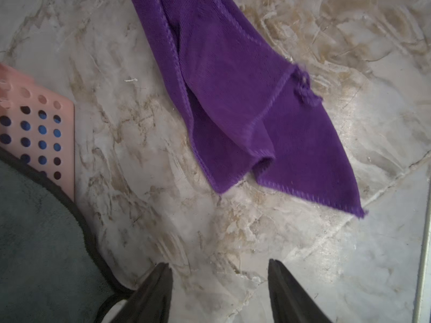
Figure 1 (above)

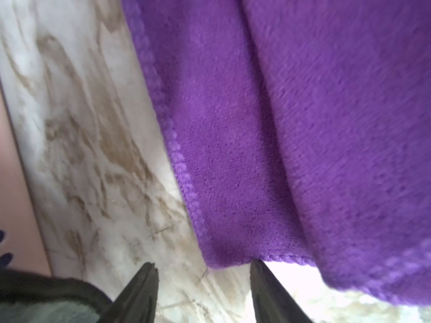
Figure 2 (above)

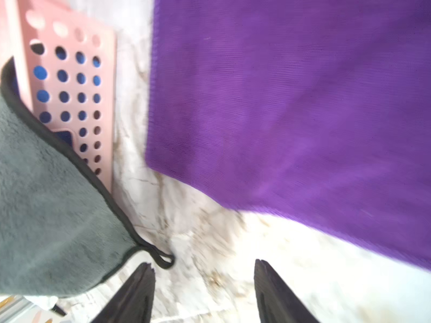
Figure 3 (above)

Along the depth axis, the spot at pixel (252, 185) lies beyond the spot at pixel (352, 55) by 4.2 cm.
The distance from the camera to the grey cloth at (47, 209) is 13.4 cm.
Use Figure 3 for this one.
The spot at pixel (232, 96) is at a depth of 14.0 cm.
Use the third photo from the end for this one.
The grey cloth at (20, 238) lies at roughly 12.7 cm from the camera.
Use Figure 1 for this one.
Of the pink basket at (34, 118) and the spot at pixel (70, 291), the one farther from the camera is the pink basket at (34, 118).
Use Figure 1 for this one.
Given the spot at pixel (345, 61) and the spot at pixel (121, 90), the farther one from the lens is the spot at pixel (121, 90).
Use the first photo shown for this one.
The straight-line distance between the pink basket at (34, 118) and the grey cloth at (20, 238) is 11.3 cm.
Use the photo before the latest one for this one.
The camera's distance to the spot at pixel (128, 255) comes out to 10.3 cm.
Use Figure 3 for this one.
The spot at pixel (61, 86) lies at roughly 13.1 cm from the camera.
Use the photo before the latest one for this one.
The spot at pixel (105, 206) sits 9.3 cm from the camera.
